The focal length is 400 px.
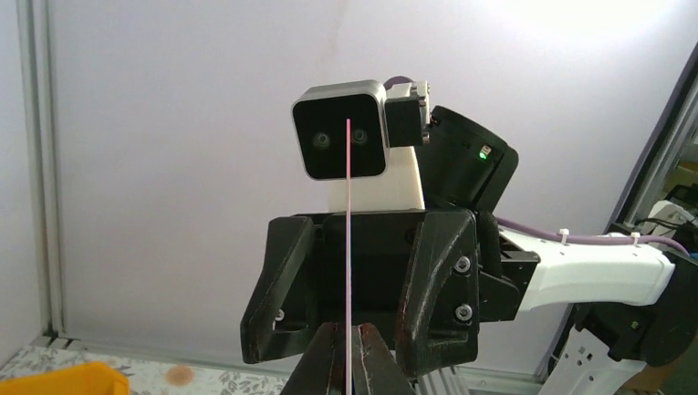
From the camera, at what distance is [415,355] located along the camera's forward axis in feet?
0.38

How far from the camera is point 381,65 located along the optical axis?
2.032 ft

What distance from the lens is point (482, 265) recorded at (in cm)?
27.7

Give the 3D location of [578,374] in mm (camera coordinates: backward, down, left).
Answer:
(-451, 203, -262)

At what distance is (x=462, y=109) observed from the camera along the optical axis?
64.9 cm

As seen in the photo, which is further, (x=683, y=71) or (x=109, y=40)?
(x=683, y=71)

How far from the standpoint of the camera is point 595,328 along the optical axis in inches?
17.38

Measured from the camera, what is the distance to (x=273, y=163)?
2.185ft

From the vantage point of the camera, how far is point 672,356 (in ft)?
1.32

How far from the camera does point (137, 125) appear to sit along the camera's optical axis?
2.060 feet

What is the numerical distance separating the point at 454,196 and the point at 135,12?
56.3 cm

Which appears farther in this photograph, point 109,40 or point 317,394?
point 109,40

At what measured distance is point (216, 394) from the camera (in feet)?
2.18

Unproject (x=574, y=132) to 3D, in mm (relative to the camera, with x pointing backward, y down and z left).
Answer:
(-677, -110, -384)

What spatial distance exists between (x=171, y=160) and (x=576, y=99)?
0.68 meters

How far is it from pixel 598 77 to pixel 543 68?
0.10 metres

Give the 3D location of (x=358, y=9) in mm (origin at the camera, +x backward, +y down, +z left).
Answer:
(-590, -280, -13)

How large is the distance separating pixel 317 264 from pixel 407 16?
515mm

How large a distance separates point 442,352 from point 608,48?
2.235 feet

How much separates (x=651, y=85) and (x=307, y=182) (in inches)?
23.44

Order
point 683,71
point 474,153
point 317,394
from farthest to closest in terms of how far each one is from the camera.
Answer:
1. point 683,71
2. point 474,153
3. point 317,394

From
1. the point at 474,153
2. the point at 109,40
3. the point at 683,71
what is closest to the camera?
the point at 474,153
